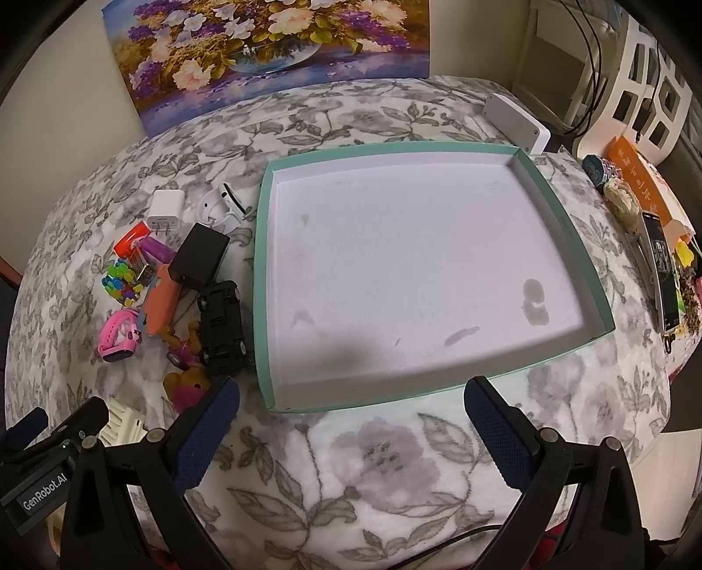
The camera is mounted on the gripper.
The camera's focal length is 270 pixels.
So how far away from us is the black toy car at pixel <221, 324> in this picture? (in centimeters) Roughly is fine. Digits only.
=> 18
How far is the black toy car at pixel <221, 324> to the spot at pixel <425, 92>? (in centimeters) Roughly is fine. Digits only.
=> 45
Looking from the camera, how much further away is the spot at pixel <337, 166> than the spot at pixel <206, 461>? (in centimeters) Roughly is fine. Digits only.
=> 18
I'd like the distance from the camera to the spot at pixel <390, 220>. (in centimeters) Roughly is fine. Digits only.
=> 23
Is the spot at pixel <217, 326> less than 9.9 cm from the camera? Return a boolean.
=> False
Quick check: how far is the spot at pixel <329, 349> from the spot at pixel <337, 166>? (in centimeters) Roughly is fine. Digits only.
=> 18
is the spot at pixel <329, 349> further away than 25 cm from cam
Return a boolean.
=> False
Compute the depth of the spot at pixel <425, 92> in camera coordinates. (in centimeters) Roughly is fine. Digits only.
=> 34
